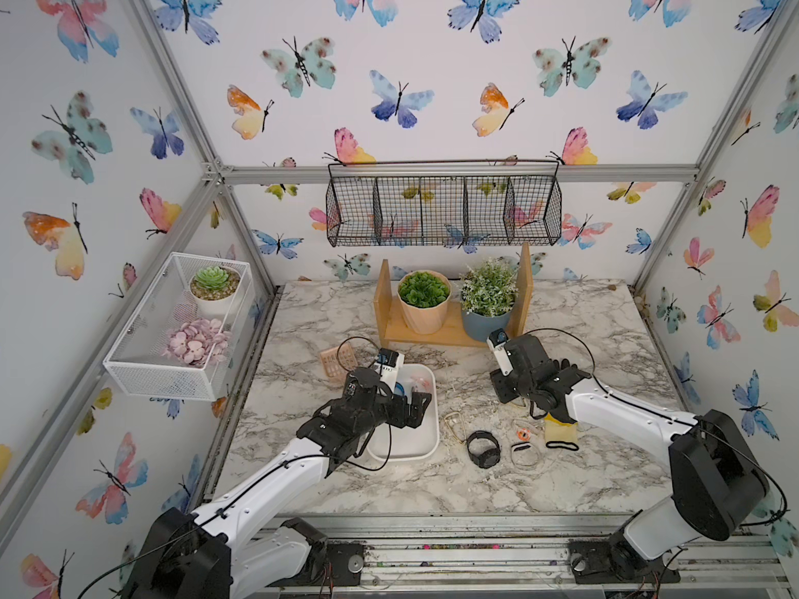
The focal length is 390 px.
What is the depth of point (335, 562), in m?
0.749
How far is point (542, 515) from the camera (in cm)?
82.8
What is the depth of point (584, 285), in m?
1.238
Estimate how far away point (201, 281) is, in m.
0.716
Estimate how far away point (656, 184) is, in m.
0.999
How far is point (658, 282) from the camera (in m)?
1.201
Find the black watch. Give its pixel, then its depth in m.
(483, 447), 0.906 m
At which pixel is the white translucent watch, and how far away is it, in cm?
(524, 454), 89.2 cm
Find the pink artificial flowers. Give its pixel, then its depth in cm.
(195, 341), 63.1 cm
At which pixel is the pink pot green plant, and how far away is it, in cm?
(424, 295), 94.6 cm
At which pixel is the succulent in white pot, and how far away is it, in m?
(212, 289), 0.726 m
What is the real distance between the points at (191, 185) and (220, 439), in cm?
61.8
